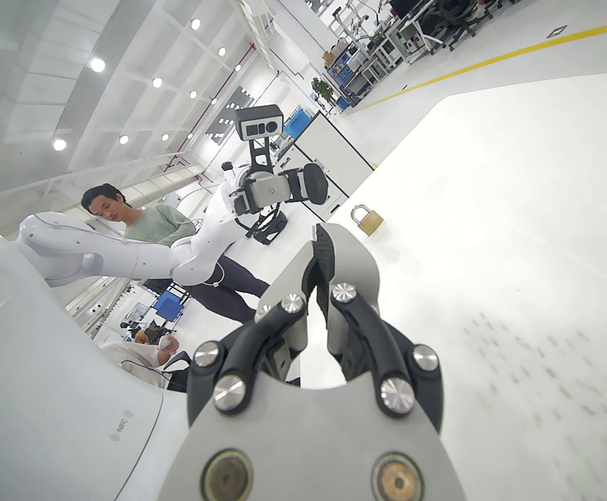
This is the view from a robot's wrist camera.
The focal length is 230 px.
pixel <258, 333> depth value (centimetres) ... 7.3
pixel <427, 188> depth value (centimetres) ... 39.9
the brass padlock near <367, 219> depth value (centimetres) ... 44.7
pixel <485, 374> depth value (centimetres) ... 17.4
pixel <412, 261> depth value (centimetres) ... 31.9
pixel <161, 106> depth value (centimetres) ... 429.8
